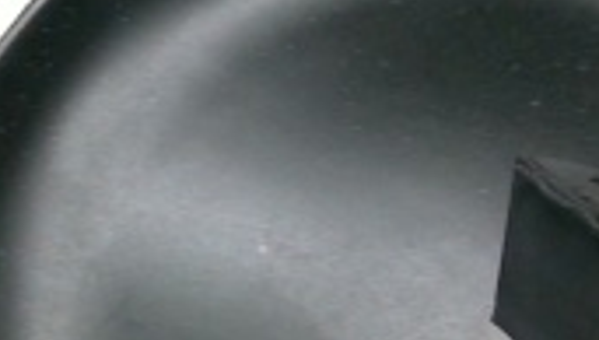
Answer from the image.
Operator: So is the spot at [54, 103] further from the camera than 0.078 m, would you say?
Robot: yep
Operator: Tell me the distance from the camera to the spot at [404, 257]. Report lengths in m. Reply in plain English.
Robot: The range from the camera to the spot at [404, 257] is 0.157 m.
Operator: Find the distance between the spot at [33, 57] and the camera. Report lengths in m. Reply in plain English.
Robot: The distance from the camera to the spot at [33, 57] is 0.166 m.
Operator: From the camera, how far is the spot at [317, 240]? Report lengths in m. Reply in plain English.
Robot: The camera sees the spot at [317, 240] at a depth of 0.160 m.
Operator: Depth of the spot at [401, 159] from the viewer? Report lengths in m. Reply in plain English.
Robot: Seen from the camera, the spot at [401, 159] lies at a depth of 0.166 m.
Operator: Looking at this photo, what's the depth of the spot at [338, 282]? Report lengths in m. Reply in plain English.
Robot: The spot at [338, 282] sits 0.156 m from the camera.
